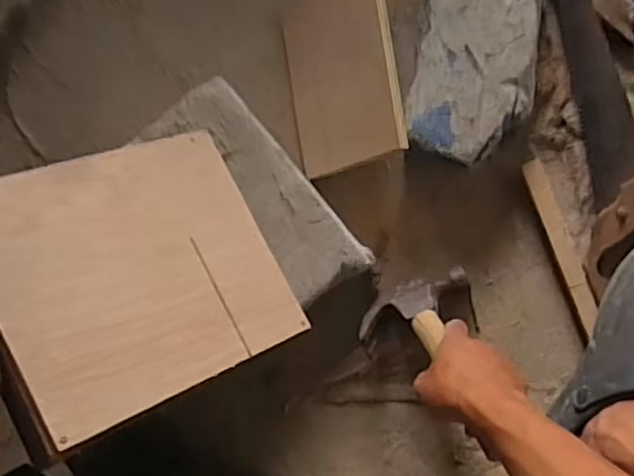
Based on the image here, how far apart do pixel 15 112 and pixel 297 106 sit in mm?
336

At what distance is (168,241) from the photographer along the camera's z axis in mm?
533

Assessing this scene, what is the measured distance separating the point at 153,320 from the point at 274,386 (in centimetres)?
23.3

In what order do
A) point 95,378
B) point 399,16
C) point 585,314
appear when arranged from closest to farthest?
1. point 95,378
2. point 585,314
3. point 399,16

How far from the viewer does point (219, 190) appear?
0.58 metres

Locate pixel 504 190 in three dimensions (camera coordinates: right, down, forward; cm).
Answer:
(19.5, -4.8, 67.7)

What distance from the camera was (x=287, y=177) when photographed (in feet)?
2.15

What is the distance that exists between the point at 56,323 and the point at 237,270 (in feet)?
0.49

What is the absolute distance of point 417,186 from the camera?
700 millimetres

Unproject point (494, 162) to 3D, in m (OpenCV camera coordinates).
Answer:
(0.184, -0.077, 0.678)

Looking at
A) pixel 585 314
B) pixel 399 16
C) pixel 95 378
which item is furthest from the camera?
pixel 399 16

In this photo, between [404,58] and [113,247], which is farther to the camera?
[404,58]

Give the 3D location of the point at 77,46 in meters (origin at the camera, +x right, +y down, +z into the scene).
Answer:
(-0.274, -0.218, 0.775)

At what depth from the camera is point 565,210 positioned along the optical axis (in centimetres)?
67.9

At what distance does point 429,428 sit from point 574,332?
179 mm

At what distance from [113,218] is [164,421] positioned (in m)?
0.26

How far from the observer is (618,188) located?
0.65m

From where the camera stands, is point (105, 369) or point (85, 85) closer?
point (105, 369)

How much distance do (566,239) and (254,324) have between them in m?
0.33

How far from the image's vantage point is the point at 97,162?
532 millimetres

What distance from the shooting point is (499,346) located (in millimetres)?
673

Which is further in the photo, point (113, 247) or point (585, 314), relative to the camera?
point (585, 314)

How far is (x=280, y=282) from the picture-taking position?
0.57 metres
